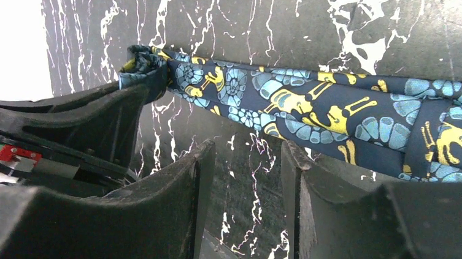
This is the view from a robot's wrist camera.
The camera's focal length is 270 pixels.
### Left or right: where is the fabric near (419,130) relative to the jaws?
Right.

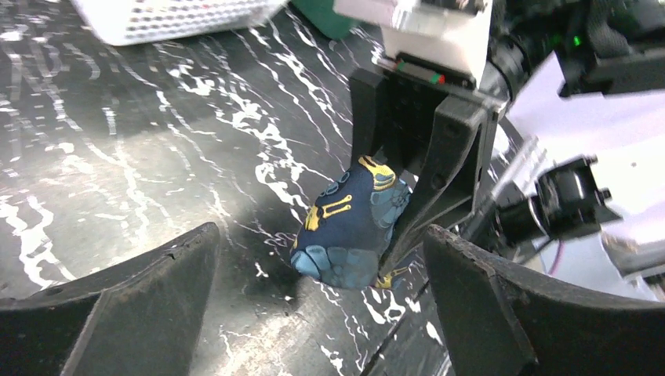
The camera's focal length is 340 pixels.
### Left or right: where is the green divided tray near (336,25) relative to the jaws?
Right.

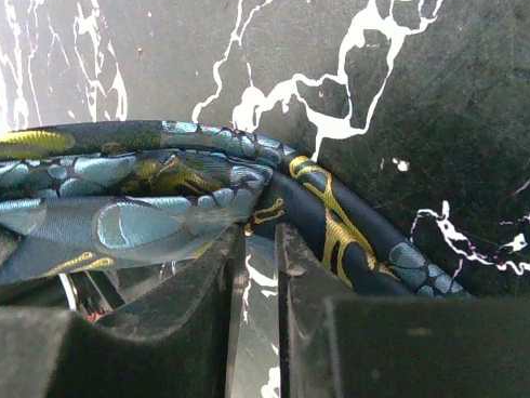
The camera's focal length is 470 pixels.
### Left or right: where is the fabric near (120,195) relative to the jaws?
Left.

